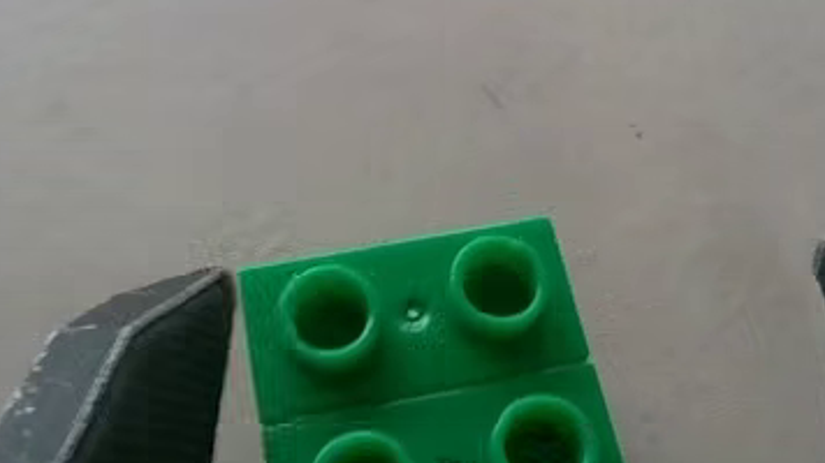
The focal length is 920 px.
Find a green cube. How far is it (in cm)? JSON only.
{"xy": [434, 415], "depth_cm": 9.4}
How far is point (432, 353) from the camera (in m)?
0.097
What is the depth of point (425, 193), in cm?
15.1
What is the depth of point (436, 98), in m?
0.159
